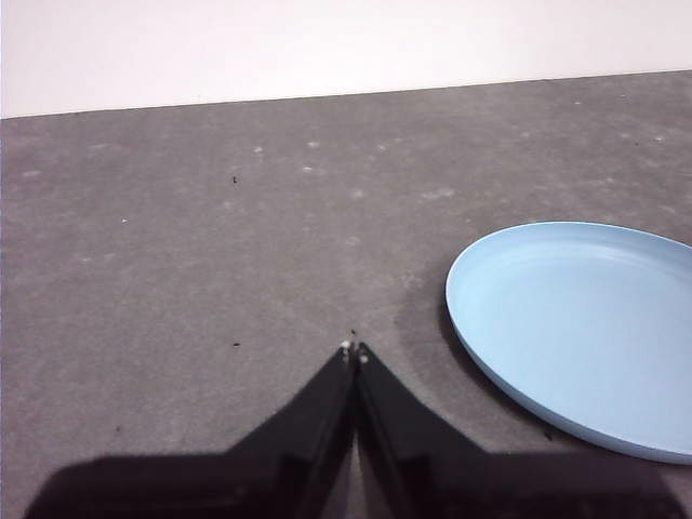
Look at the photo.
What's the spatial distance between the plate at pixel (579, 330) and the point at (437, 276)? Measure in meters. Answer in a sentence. distance from the plate at pixel (579, 330) to the point at (437, 276) is roughly 0.101 meters
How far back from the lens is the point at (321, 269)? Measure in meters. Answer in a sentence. The estimated depth of the point at (321, 269) from the camera is 0.366 meters.
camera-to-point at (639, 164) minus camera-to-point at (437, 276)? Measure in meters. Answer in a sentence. With the point at (437, 276) set to zero depth, the point at (639, 164) sits at 0.169 meters.
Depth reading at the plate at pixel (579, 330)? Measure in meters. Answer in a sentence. The camera is separated from the plate at pixel (579, 330) by 0.305 meters.
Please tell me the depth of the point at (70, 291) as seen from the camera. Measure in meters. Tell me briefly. The depth of the point at (70, 291) is 0.344 meters.
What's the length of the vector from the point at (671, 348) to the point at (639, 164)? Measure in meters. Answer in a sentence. Taking depth into account, the point at (671, 348) and the point at (639, 164) are 0.309 meters apart.
